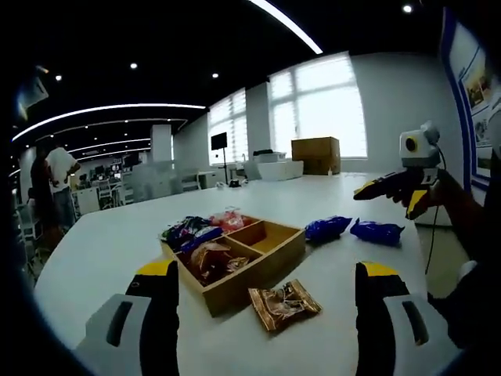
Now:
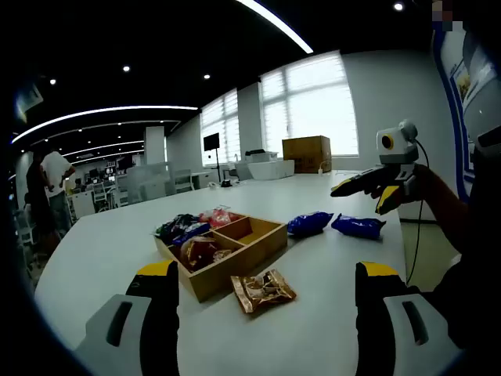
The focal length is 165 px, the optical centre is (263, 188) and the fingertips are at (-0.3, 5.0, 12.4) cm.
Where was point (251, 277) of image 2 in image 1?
[271, 289]
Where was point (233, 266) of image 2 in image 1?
[249, 276]
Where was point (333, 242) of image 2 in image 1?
[351, 249]
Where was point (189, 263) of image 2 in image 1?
[201, 274]
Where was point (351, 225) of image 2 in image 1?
[370, 231]
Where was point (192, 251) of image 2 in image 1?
[204, 261]
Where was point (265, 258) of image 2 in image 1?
[283, 266]
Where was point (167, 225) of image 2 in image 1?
[174, 229]
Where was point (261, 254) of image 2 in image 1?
[279, 263]
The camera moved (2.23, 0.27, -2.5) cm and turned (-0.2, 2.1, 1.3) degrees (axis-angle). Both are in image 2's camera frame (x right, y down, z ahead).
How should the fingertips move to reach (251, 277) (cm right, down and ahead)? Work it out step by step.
Same point in image 1: (271, 289)
Lens distortion: too large to triangulate
Depth by eye: about 20.1 cm
Right of the camera: about -1.7 cm
Down from the camera: about 12.2 cm
From the fingertips = (right, down, depth) - fingertips = (-1.7, 12.2, 20.1) - (-0.3, 5.0, 12.4) = (-1.4, 7.2, 7.7) cm
Is that point where the fingertips would close? no
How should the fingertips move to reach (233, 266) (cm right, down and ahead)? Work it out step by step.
Same point in image 1: (249, 276)
Lens distortion: too large to triangulate
Depth by eye: about 21.1 cm
Right of the camera: about -4.2 cm
Down from the camera: about 11.1 cm
From the fingertips = (right, down, depth) - fingertips = (-4.2, 11.1, 21.1) - (-0.3, 5.0, 12.4) = (-3.9, 6.1, 8.7) cm
Is that point where the fingertips would close? no
